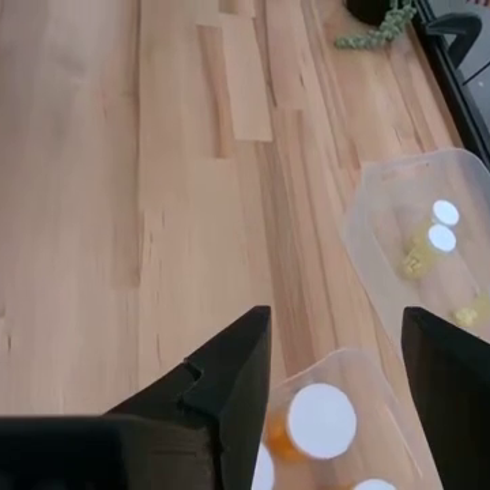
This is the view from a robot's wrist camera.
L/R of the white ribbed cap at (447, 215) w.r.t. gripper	right
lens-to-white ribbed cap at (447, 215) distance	16 in
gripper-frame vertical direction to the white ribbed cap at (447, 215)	down
